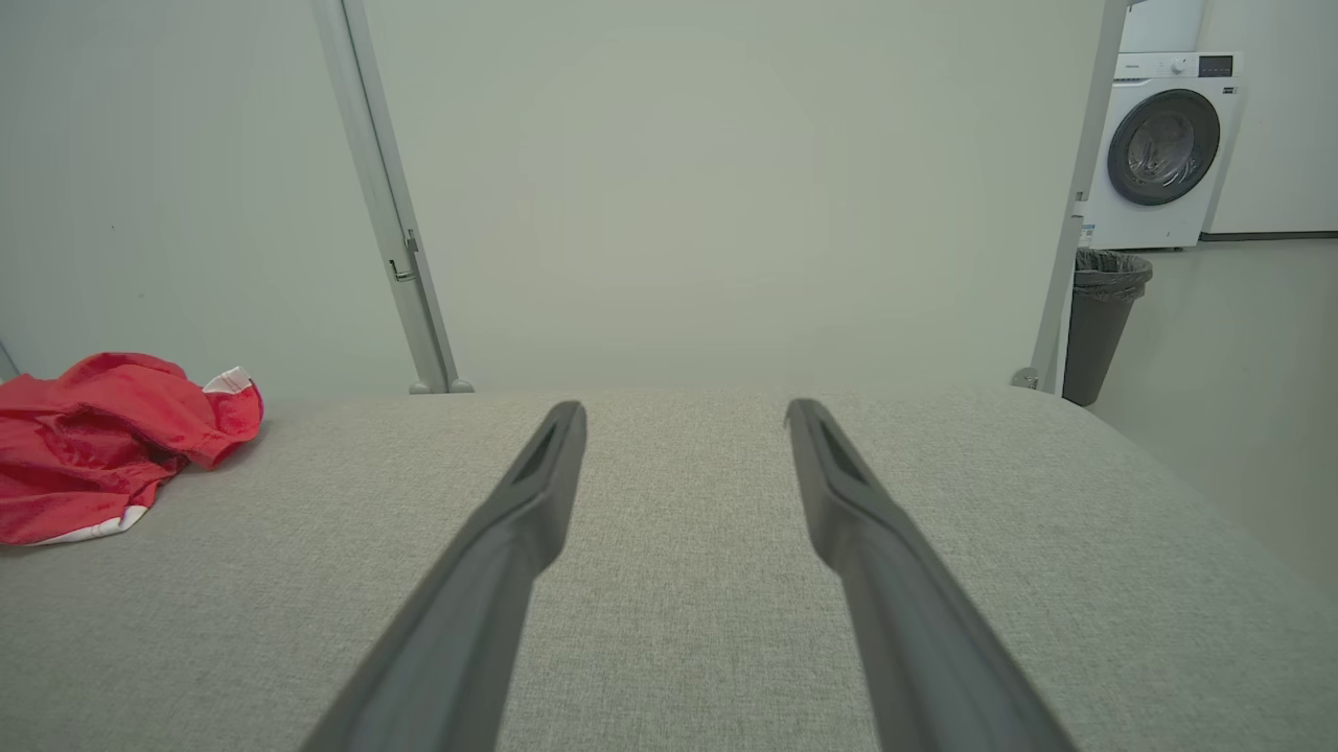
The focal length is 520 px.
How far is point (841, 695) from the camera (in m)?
0.207
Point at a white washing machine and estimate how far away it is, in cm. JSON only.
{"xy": [1160, 153], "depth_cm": 190.6}
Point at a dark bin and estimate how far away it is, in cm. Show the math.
Location: (1108, 313)
Endpoints: (1102, 384), (1115, 253)
Span in the image = sqrt((1115 - 1102)**2 + (384 - 253)**2) = 132 px
Actual span ~ 26.4 cm
Depth = focal length * actual span / span in the image = 520 * 26.4 / 132 = 104.0 cm
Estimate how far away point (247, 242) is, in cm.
77.4
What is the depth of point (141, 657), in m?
0.245
